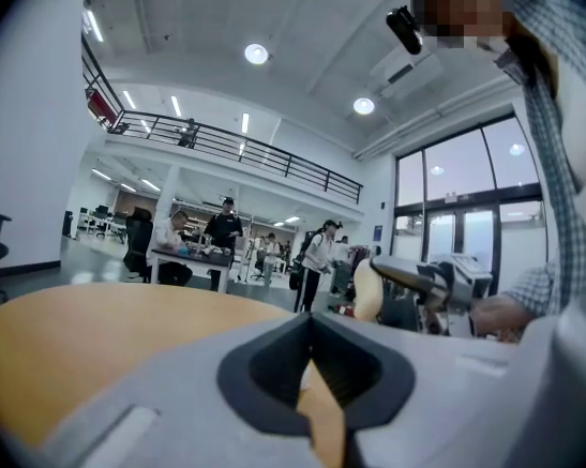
Q1. Pixel 400,124: less than 2 meters from camera? Return a boolean.
A1. False

Q2. Which would the camera see as farther away: pixel 355,229 or pixel 280,131?
A2. pixel 355,229

Q3. Looking at this photo, is pixel 294,87 or pixel 426,137 farther from where the picture was taken?
A3. pixel 294,87

Q4. what is distance of pixel 447,222 to the camera
[metres] Number only.
A4. 2.47

